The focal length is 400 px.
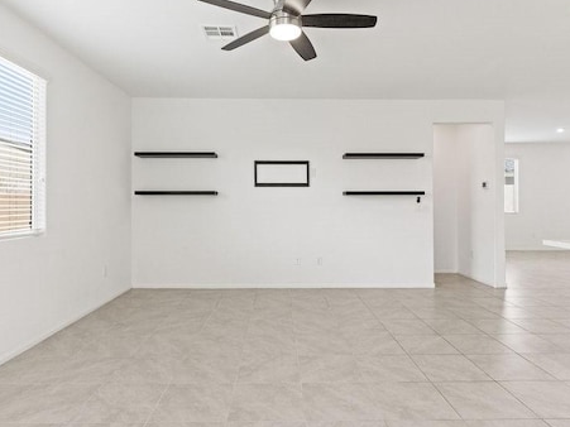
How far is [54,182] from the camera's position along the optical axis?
3724 mm

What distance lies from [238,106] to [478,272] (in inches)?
174

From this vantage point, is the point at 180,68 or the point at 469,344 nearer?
the point at 469,344

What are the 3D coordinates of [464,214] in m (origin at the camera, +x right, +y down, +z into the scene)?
(2.96, 0.00, 6.64)

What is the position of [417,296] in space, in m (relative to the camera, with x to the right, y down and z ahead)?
(1.72, 1.07, 5.27)

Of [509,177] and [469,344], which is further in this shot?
[509,177]

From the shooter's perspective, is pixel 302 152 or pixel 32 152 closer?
pixel 32 152

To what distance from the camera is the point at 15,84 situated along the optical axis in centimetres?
315

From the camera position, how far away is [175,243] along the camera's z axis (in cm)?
570

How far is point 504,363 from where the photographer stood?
10.1 ft

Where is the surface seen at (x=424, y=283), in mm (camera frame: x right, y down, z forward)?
(1984, 993, 5793)

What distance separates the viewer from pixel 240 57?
157 inches

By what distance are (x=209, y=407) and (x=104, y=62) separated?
358 cm

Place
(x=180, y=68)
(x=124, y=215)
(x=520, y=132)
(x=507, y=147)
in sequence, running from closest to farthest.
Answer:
(x=180, y=68)
(x=124, y=215)
(x=520, y=132)
(x=507, y=147)

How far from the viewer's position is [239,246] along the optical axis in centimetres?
573

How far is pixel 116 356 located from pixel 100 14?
8.83 ft

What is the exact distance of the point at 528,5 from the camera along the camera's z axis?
2.93 meters

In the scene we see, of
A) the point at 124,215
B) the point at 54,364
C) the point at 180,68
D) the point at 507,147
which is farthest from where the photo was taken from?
the point at 507,147

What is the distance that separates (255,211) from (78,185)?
2352mm

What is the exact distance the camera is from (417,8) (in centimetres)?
296

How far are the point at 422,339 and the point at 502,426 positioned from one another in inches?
55.4

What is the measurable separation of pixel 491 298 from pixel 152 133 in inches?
198

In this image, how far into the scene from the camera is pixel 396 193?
18.5ft
